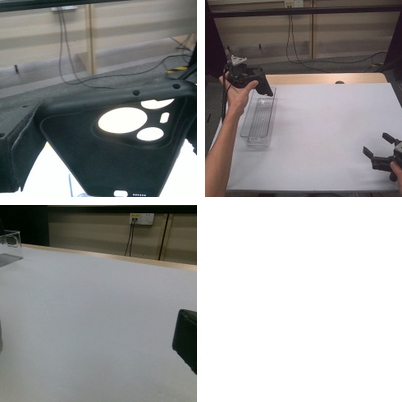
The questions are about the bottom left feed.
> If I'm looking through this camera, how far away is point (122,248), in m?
The distance from the camera to point (122,248) is 1.596 m.
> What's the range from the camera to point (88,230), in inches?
In this image, the depth of point (88,230) is roughly 63.7 in.
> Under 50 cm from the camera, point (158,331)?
Yes.
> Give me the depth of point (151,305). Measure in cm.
The z-distance from the camera to point (151,305) is 29.1 cm.
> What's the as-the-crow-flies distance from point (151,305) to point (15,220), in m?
Measured in 3D, the distance from point (151,305) to point (15,220) is 1.289 m.
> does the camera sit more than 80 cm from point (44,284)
No.
